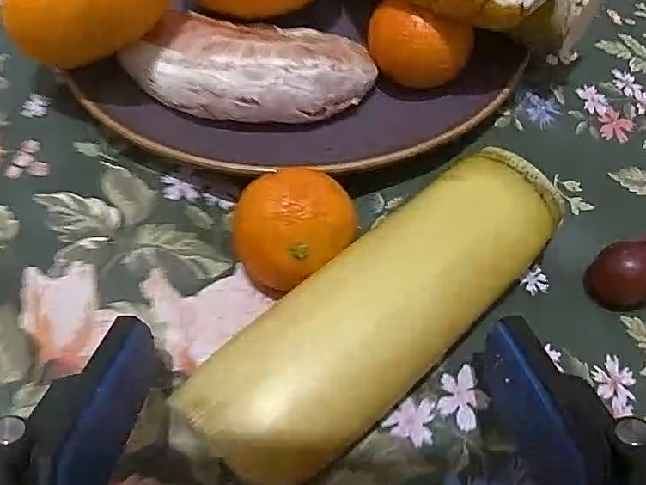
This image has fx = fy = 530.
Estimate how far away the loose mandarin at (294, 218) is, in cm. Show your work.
True size ~ 3.3 cm
Edge pixels: (238, 261), (340, 184)
Size in the image = sqrt((340 - 238)**2 + (261 - 184)**2) = 128 px
Depth = focal length * true size / size in the image = 530 * 3.3 / 128 = 13.7 cm
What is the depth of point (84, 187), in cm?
15.7
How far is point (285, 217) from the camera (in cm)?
13.1
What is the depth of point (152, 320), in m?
0.134
